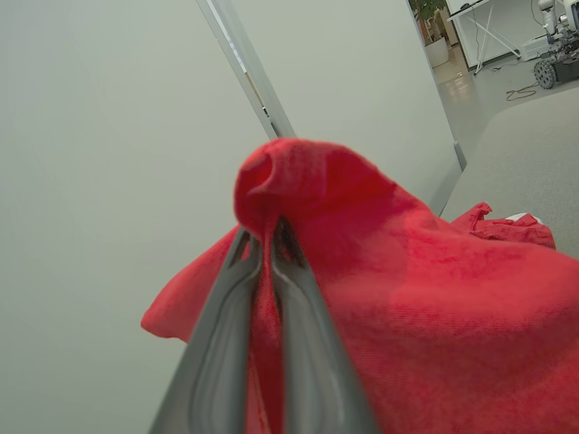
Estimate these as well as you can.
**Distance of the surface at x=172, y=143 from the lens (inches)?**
20.1in.

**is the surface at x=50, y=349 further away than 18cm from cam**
yes

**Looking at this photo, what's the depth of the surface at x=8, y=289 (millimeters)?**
346mm.

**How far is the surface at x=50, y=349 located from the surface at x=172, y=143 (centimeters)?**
I get 37.5cm.

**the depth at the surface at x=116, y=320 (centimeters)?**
It's roughly 44.5cm from the lens.

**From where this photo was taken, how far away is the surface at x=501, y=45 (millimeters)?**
Depth: 3253mm.

